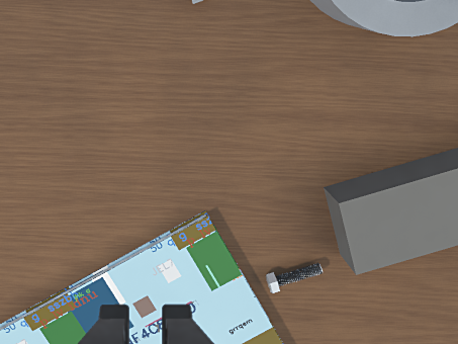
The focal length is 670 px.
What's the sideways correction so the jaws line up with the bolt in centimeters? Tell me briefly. Close to 9.7 cm to the right.
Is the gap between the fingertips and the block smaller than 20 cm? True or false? false
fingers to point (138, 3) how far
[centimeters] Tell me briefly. The gap is 27.8 cm.
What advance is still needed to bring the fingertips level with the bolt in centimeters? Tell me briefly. That'd be 26.7 cm.
